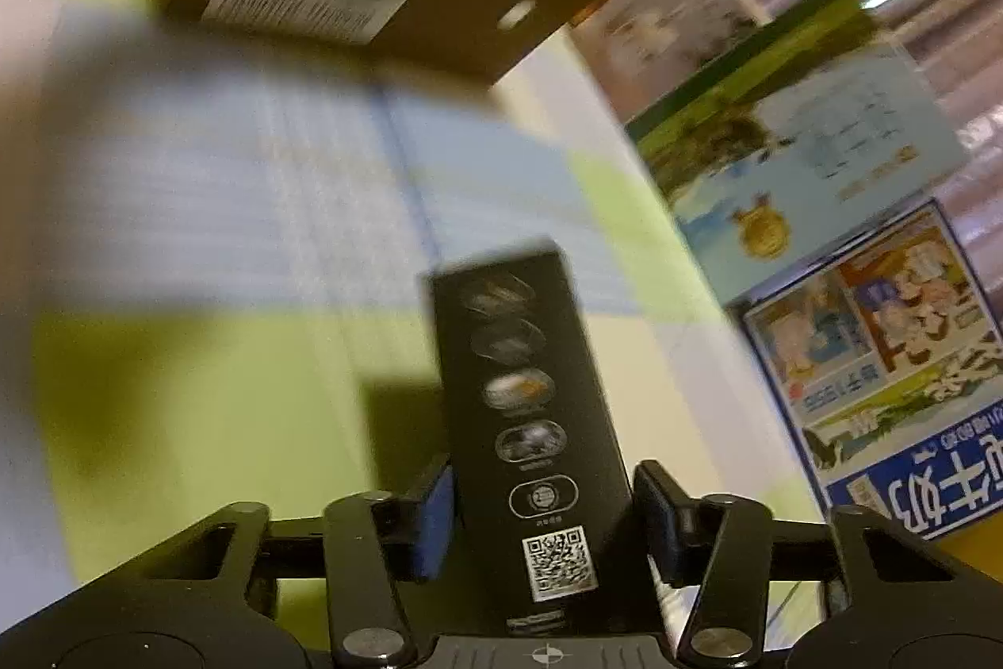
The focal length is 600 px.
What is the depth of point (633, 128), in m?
0.553
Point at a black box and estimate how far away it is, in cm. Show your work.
Position in the image: (541, 476)
Opposite edges: (457, 474), (614, 436)
Size in pixels = √((614 − 457)² + (474 − 436)²) = 162 px
Real size ≈ 3.6 cm
Distance = focal length × real size / size in pixels = 600 × 3.6 / 162 = 13.3 cm
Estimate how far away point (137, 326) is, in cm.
12.8
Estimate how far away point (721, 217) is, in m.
0.514
